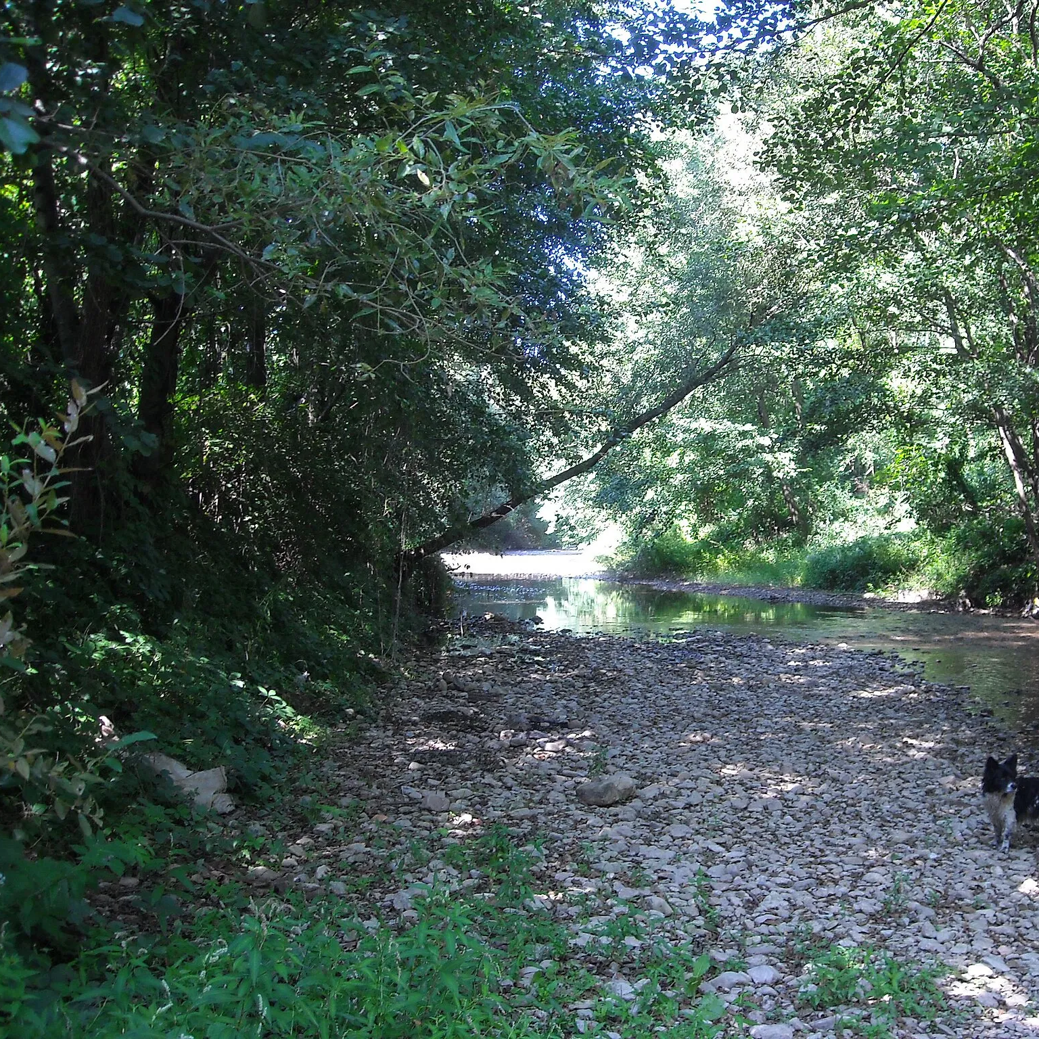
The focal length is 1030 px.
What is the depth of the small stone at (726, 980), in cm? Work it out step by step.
Opposite edges: (702, 989), (748, 974)
True size ≈ 20.8 cm
Size in the image = sqrt((748 - 702)^2 + (989 - 974)^2) = 48 px
Distance from the camera = focal length * true size / size in the image = 1030 * 20.8 / 48 = 446.3 cm
